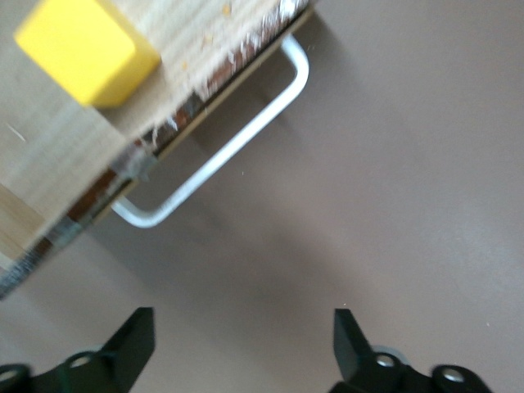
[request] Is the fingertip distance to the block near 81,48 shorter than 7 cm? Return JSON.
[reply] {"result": false}
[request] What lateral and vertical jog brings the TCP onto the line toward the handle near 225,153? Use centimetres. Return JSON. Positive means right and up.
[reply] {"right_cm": -1.9, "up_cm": 9.0}
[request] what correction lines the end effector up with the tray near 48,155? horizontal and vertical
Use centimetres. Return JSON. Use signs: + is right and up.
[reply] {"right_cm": -15.9, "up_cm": 8.9}
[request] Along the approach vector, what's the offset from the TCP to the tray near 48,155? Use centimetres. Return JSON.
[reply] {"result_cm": 9.0}
